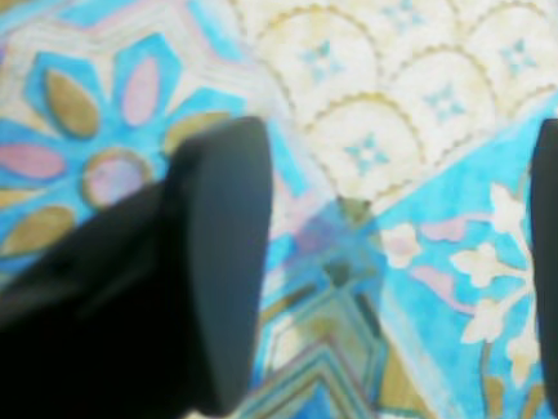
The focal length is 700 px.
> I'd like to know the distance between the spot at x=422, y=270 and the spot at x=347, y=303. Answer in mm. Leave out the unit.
24
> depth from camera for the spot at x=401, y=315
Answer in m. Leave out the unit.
0.201
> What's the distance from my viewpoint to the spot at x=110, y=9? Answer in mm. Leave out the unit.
190
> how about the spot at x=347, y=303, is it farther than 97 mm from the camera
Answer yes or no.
Yes.
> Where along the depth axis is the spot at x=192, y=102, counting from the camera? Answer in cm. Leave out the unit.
19.2
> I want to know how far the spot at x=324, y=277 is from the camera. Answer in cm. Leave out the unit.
19.8
